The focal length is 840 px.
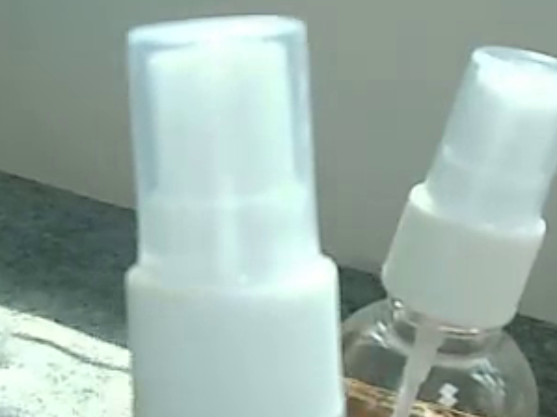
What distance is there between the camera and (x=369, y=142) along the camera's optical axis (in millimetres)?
375

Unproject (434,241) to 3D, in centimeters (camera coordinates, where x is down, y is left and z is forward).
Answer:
(0.5, -2.5, 13.7)

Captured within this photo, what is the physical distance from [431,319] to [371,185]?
239 mm

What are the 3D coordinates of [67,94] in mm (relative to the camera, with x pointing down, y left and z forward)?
(-60, 109, 435)

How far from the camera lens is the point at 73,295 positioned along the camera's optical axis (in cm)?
34.4

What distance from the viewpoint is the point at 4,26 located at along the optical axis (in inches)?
17.30

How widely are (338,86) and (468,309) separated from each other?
243 millimetres

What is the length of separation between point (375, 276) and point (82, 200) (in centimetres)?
15.9

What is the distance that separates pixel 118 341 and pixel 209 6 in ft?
0.53

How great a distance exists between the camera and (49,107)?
1.453 ft

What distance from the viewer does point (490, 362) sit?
14.7 centimetres

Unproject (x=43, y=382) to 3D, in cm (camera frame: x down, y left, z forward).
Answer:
(6.1, 8.2, 28.4)

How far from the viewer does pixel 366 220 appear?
1.269ft

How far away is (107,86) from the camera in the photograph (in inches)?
16.69

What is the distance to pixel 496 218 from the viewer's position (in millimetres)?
134

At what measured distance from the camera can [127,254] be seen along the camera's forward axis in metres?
0.39
